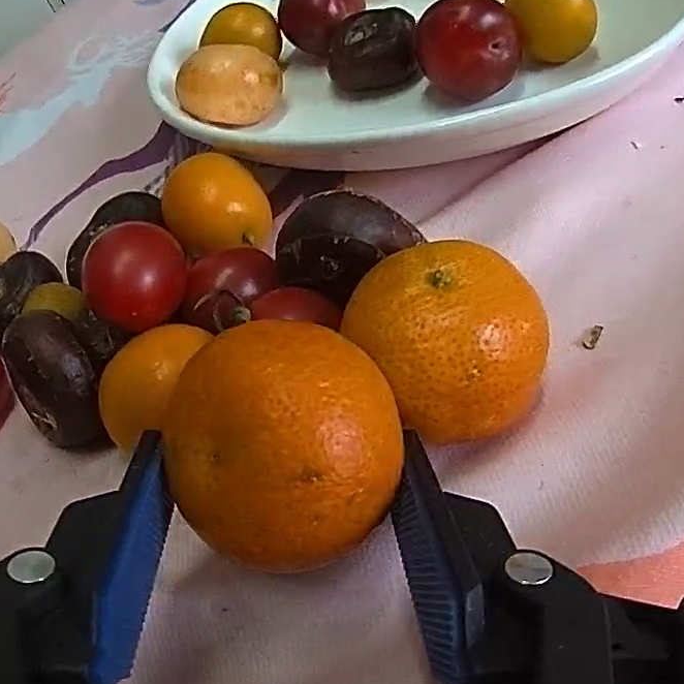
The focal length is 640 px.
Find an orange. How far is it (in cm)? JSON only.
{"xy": [285, 446], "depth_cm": 9.5}
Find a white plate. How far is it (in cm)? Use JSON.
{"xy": [642, 69], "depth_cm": 16.6}
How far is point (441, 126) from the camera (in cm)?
17.1
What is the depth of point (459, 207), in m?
0.19
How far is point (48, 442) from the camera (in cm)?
18.4
